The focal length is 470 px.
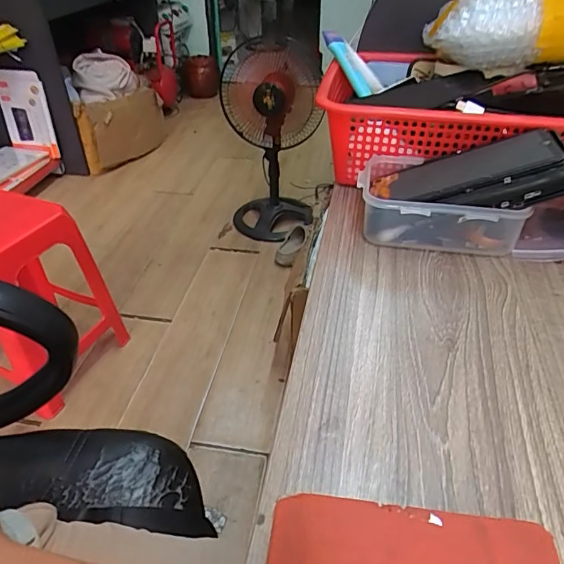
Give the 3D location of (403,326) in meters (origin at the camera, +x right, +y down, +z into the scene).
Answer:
(0.088, 0.033, 0.340)

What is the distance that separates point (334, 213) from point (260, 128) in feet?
3.764

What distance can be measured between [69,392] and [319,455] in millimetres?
1086

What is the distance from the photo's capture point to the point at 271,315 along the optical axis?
4.617ft

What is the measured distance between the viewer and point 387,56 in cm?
56.3

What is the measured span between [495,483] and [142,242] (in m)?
1.726

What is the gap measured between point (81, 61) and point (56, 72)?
0.963 feet

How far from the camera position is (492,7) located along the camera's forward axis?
41.5 cm

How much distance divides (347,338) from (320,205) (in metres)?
1.034

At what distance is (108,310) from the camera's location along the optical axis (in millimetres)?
1280

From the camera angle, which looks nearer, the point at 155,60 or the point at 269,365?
the point at 269,365

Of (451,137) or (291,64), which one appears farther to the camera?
(291,64)

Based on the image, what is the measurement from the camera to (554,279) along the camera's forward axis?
1.245 ft

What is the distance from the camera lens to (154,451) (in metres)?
0.540

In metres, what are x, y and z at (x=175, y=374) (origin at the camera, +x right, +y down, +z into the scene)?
(-0.286, 0.249, 1.257)

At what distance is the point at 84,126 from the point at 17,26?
1.383 feet

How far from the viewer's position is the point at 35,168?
6.876 ft

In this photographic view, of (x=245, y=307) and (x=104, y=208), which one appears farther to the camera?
(x=104, y=208)

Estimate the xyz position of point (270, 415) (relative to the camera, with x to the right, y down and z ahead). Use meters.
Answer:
(-0.029, 0.329, 1.149)

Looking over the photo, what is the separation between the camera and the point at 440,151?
1.454ft

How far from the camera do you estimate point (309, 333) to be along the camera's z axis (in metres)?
0.337

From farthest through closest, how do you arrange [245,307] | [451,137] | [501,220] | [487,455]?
[245,307] > [451,137] > [501,220] > [487,455]

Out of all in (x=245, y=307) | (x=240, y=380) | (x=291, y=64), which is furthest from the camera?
(x=291, y=64)
